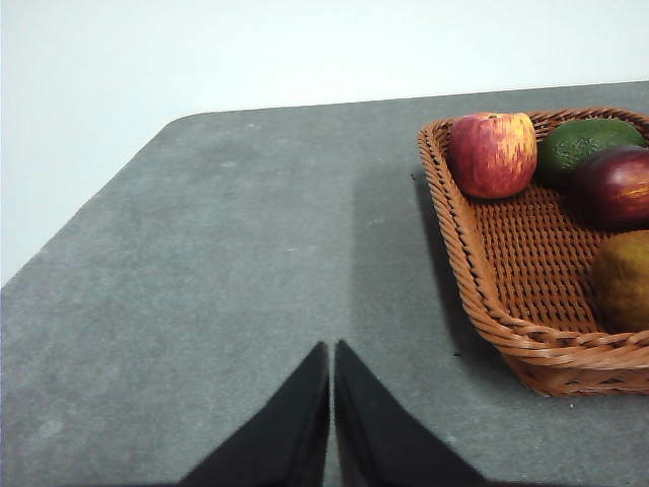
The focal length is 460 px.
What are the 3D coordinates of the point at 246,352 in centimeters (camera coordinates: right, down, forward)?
(-5.3, 6.7, 28.5)

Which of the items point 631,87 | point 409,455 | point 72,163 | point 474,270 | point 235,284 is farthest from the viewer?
point 72,163

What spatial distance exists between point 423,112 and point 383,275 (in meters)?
0.375

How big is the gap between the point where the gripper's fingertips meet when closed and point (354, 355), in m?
0.013

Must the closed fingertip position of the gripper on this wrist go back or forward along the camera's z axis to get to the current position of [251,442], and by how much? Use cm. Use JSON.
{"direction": "back", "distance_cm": 4.6}

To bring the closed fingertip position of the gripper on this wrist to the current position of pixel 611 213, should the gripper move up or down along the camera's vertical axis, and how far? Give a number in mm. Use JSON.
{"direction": "up", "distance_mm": 51}

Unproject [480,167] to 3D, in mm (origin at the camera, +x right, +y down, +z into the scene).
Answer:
(116, -60, 361)

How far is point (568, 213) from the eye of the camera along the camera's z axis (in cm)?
36.4

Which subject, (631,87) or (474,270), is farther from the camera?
(631,87)

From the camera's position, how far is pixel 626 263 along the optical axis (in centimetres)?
24.1

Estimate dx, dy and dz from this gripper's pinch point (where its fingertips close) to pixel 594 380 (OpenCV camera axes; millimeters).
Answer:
(122, 34, 93)

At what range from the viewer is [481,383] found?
0.826 feet

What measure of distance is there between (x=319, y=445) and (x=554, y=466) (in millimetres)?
161

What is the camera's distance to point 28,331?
1.043 feet

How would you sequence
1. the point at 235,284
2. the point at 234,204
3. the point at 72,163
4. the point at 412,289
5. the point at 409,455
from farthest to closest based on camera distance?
the point at 72,163
the point at 234,204
the point at 235,284
the point at 412,289
the point at 409,455

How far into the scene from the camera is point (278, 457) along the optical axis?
0.073 meters

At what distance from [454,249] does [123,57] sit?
0.622m

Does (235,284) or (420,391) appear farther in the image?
(235,284)

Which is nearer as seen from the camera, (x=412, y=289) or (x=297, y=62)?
(x=412, y=289)

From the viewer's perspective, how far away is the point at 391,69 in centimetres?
67.2

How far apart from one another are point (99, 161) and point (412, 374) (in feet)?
2.252

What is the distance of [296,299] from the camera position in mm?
323

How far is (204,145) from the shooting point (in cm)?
60.8

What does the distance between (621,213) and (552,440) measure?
0.177m

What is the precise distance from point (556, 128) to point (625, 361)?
0.263m

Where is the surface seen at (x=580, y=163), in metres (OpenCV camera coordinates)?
(0.189, -0.061, 0.353)

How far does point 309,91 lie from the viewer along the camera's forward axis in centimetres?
69.1
